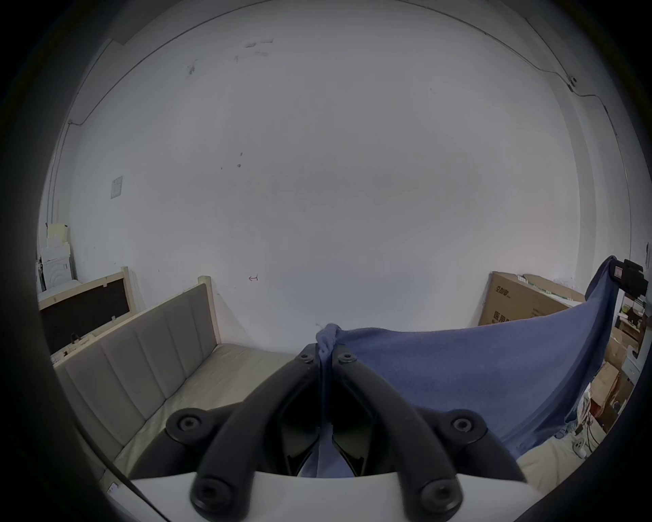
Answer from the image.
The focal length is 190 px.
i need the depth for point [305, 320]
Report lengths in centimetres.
91.5 cm
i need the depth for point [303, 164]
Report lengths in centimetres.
77.5 cm
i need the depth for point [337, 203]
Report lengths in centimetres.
80.1 cm
